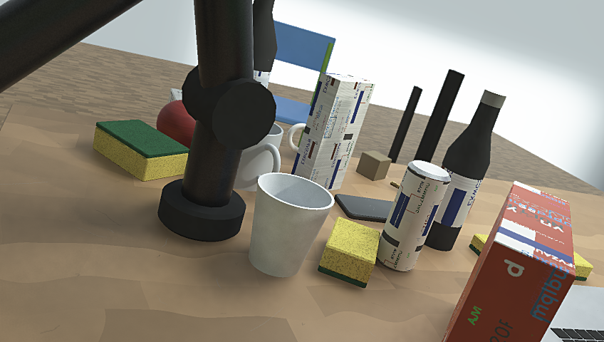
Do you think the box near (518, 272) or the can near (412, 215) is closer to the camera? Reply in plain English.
From the camera's viewpoint, the closer of the box near (518, 272) and the can near (412, 215) is the box.

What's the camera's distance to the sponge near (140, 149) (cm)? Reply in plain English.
The sponge near (140, 149) lies at roughly 65.8 cm from the camera.

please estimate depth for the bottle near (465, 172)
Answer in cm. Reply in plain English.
The bottle near (465, 172) lies at roughly 69.1 cm from the camera.

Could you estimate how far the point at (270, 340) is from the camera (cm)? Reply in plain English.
The distance from the camera to the point at (270, 340) is 45.2 cm.

